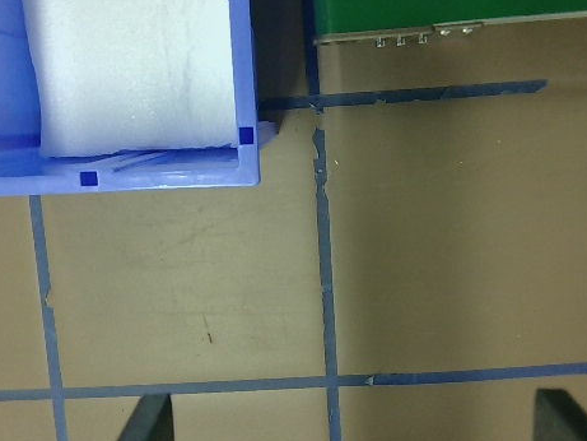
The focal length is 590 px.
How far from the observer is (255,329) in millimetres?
510

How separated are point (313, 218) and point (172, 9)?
0.646 feet

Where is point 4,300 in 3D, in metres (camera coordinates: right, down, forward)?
(-0.248, 0.068, 0.515)

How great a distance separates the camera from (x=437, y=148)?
475 millimetres

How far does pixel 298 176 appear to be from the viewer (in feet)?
1.59

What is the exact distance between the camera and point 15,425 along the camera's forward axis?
53.5 cm

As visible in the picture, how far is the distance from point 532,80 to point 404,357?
25.1cm

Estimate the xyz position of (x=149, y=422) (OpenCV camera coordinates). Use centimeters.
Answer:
(-3.1, 4.4, 13.1)

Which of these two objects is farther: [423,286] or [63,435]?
[63,435]

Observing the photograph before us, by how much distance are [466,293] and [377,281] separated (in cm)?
7.5

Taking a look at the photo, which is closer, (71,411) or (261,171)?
(261,171)

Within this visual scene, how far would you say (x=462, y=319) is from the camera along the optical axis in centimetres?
50.0

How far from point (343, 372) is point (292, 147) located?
198mm

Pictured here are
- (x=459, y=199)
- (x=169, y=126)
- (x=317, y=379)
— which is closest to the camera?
(x=169, y=126)

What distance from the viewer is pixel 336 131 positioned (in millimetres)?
477

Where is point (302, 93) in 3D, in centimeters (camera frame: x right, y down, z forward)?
(0.7, -10.2, 47.2)

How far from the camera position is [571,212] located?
0.48 metres

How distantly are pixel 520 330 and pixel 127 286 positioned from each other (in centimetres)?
33.4

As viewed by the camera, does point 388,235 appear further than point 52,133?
Yes

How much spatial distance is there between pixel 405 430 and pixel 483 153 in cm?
24.6

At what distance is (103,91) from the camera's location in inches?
17.65

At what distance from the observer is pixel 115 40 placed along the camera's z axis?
441 millimetres

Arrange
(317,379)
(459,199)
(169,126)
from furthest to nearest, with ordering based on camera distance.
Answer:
1. (317,379)
2. (459,199)
3. (169,126)
